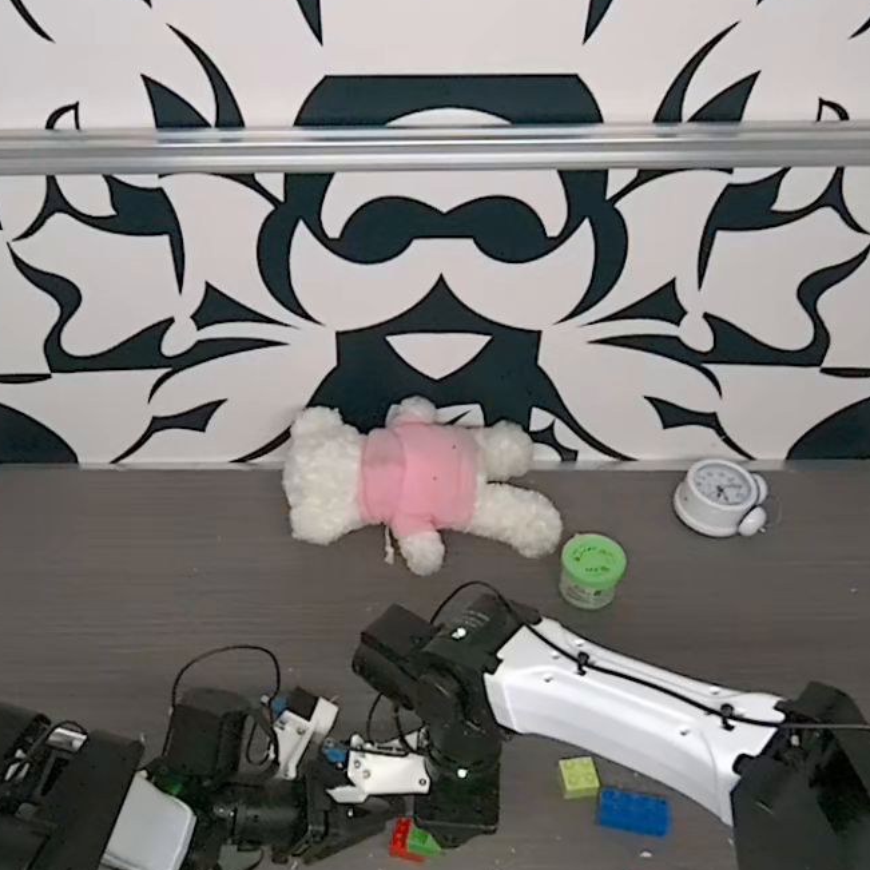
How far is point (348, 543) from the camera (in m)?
1.135
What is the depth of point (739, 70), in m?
0.913
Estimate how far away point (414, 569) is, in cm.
111.9
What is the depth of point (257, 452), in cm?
125.7
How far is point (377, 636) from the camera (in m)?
0.747
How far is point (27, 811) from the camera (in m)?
0.581
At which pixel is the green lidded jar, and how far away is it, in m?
(591, 564), 1.082 m
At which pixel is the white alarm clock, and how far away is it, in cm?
(718, 495), 116.1 cm
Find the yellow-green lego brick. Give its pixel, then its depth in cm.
(577, 782), 95.6 cm
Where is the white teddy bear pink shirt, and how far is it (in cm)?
(428, 480), 109.7 cm
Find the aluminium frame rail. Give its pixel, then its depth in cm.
(480, 138), 94.8 cm
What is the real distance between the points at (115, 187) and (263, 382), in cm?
27.0
